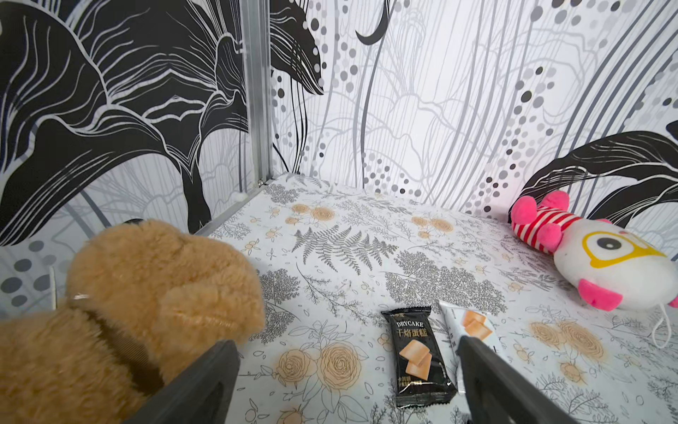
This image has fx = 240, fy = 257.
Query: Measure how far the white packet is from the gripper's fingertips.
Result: 21.1cm
